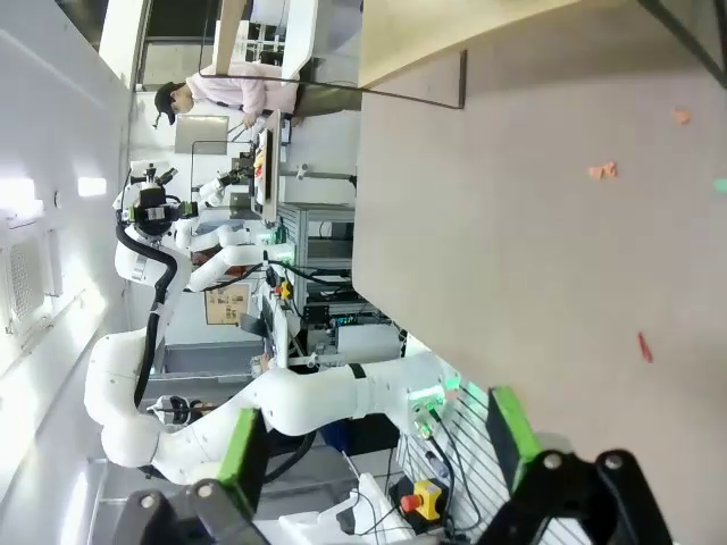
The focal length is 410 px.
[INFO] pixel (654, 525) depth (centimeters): 7.5
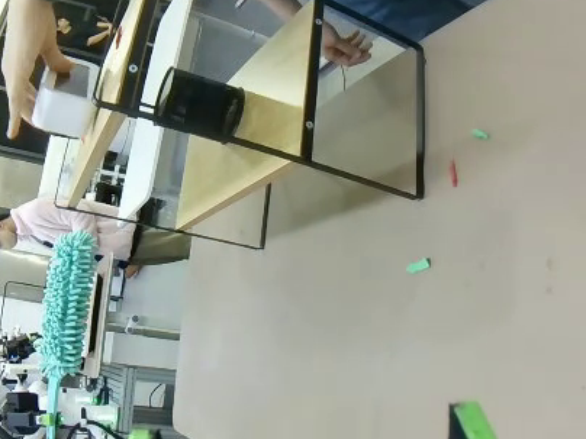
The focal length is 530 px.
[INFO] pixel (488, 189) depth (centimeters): 48.5
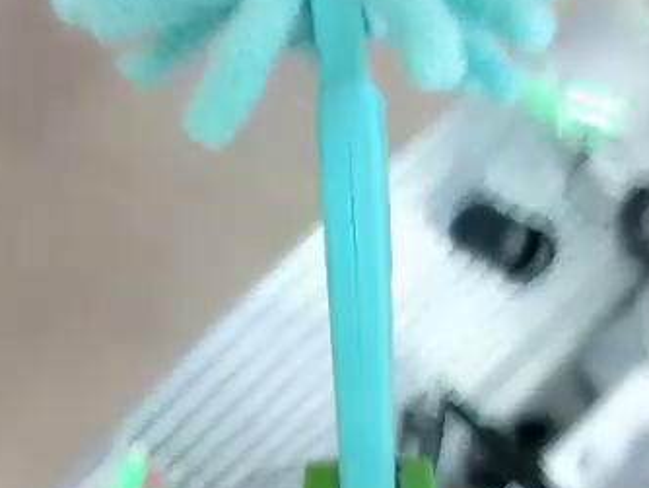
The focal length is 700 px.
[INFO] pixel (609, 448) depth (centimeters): 93.3
